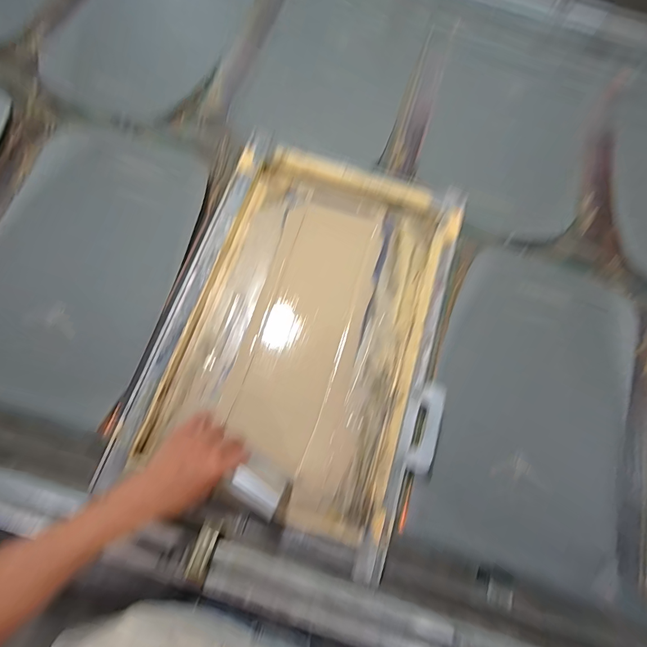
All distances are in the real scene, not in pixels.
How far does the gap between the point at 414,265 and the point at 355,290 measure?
0.404 feet

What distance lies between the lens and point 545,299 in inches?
25.72

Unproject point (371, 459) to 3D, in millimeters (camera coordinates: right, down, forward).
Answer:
(74, 212, 565)

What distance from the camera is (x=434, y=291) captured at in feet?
2.082

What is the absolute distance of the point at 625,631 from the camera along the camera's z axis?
52.5 cm

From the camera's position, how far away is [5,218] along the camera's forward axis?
63.3cm

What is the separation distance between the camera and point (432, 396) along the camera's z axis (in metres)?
0.551

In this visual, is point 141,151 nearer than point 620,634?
No

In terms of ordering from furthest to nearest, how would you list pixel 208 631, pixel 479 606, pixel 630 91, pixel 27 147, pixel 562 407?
1. pixel 630 91
2. pixel 27 147
3. pixel 562 407
4. pixel 479 606
5. pixel 208 631

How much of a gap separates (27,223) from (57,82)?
322mm

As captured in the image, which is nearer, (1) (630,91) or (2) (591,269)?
(2) (591,269)

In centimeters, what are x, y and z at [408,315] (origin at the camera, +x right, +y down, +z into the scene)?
(15.0, -1.3, 63.6)

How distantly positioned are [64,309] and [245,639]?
2.148ft

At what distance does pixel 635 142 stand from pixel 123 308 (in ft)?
4.021

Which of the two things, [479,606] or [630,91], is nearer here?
[479,606]

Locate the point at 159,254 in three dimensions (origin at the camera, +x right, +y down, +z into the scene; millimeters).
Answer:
(-383, -161, 845)

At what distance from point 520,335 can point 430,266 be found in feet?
0.689

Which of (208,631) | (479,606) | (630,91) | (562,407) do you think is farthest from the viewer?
(630,91)

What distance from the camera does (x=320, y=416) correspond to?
0.583m

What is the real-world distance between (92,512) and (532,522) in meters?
0.607

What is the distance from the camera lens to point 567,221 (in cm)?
71.2

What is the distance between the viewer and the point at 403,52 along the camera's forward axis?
0.874 metres

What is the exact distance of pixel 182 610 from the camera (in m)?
0.506
